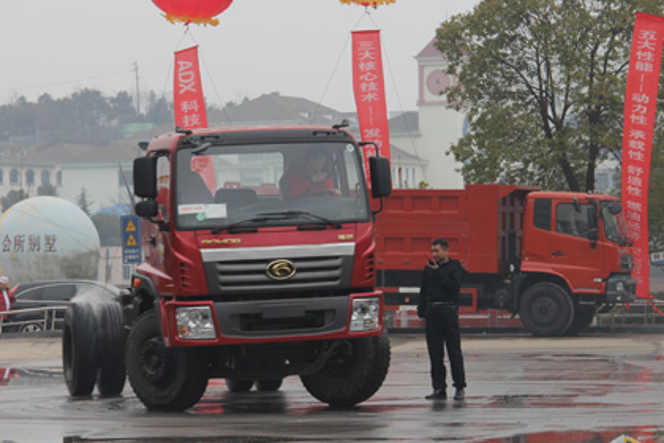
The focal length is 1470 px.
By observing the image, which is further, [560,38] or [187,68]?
[560,38]

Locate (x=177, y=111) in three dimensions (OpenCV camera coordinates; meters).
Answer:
(-3.51, -2.50, 33.67)

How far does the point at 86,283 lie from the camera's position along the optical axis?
132ft

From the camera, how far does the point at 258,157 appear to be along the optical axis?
47.0ft

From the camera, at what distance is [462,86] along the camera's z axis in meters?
44.9

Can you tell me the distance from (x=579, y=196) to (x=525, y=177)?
12.5 meters

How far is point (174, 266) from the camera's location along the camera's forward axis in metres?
13.9

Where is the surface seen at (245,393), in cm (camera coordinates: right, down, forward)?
(-102, 203, 1751)

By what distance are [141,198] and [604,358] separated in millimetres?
10374

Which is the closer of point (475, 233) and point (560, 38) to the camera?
point (475, 233)

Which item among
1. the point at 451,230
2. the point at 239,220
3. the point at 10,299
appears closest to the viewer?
the point at 239,220

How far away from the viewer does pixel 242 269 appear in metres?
13.7

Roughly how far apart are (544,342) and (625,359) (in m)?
6.47

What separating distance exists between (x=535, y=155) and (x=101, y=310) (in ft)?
88.4

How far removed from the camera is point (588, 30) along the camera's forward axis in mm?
41978

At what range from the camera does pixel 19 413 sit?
1461 cm

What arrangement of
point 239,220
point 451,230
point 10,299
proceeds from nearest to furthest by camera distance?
point 239,220 < point 451,230 < point 10,299

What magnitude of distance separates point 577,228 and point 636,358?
8204mm

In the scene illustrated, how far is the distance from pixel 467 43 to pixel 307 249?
1186 inches

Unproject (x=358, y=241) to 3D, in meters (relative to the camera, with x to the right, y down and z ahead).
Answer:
(0.25, 0.19, 13.91)

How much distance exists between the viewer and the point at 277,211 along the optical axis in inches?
546

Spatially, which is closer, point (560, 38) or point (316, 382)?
point (316, 382)

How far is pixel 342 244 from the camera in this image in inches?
545
